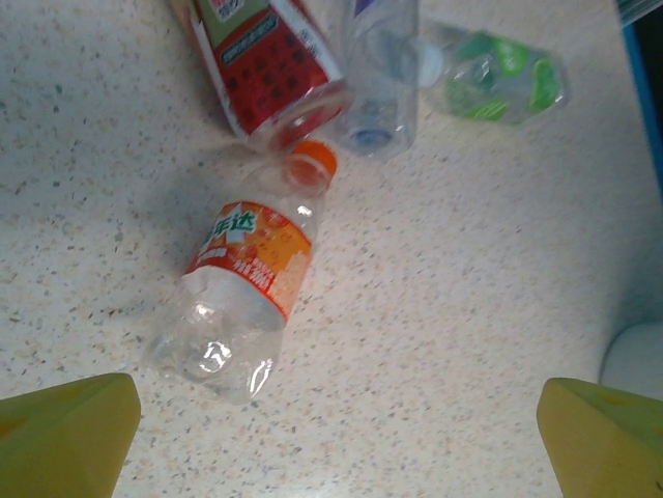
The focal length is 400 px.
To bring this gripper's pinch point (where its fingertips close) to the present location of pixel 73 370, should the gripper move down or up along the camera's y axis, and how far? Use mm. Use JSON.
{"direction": "down", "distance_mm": 24}

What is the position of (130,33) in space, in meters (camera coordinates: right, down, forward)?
(-0.118, -0.125, 0.234)

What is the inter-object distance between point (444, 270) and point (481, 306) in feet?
0.154

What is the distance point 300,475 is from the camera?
0.767 ft

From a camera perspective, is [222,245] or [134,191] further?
[134,191]

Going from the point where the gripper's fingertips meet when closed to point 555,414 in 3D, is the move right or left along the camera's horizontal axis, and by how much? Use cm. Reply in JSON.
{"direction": "right", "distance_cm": 4.7}

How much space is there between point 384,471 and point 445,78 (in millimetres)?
288

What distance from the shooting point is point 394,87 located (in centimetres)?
26.3

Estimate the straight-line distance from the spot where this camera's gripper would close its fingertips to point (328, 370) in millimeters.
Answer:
167

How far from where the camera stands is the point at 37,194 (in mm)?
197

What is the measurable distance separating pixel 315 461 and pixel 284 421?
0.104 ft

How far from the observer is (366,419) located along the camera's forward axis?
26.1 centimetres

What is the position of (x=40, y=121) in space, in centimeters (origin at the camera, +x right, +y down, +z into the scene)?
(-14.8, -6.4, 20.4)

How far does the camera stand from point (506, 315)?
0.343 m

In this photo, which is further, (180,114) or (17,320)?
(180,114)

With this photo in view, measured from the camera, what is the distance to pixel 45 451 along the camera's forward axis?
0.066 metres

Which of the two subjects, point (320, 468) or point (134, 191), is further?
point (320, 468)

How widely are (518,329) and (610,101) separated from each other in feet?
1.203

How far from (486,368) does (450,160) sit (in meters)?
0.175

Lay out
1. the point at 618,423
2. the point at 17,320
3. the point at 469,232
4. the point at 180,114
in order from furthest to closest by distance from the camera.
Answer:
1. the point at 469,232
2. the point at 180,114
3. the point at 17,320
4. the point at 618,423

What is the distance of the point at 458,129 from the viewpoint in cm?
35.9

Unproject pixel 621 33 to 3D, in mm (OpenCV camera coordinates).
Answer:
(411, -304, 567)

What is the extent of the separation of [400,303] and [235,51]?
0.192 m

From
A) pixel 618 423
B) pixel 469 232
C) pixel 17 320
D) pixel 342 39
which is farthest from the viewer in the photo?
pixel 469 232

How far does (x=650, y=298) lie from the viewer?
0.467 meters

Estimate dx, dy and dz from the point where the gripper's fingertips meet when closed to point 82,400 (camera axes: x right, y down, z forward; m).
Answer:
(-0.048, -0.005, -0.018)

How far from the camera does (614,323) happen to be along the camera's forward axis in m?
0.422
